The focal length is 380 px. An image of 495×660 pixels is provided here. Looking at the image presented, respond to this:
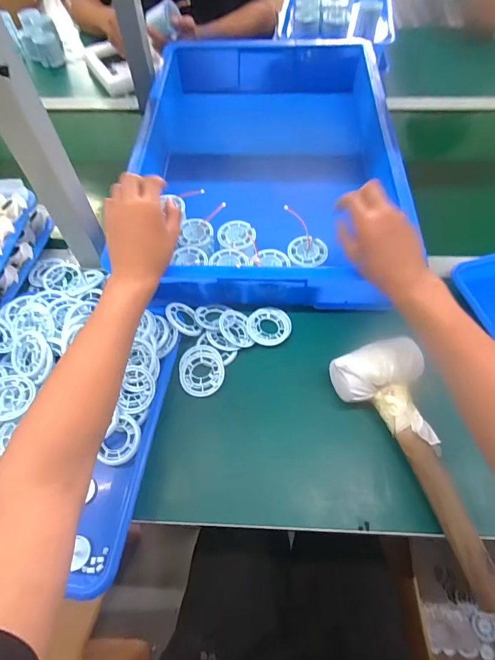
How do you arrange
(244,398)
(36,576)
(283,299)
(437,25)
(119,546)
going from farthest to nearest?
1. (437,25)
2. (283,299)
3. (244,398)
4. (119,546)
5. (36,576)

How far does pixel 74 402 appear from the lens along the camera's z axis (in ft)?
1.018

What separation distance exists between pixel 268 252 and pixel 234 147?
368 mm

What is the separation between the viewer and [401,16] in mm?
1087

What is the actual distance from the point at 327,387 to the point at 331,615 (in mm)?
318

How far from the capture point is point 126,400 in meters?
0.468

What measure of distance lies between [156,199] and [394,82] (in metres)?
1.082

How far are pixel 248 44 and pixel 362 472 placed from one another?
83.8 centimetres

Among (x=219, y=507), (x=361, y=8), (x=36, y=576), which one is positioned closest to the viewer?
(x=36, y=576)

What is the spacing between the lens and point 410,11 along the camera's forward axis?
1063mm

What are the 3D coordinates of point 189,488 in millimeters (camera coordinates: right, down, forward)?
(-67, 182, 435)

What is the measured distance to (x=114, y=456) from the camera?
441 millimetres

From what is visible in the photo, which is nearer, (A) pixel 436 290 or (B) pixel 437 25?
(A) pixel 436 290

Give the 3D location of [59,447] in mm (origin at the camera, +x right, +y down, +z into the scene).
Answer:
(-141, 88, 284)

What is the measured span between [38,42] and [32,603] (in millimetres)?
1158

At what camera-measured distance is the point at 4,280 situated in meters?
0.538

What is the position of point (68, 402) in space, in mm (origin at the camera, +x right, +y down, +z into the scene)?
(-146, 59, 309)

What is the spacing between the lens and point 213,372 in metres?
0.492

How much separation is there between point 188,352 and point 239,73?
0.661 m

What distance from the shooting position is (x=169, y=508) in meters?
0.420

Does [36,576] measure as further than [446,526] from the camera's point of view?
No

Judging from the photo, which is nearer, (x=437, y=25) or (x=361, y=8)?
(x=361, y=8)

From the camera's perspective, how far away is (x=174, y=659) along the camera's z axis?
495 mm
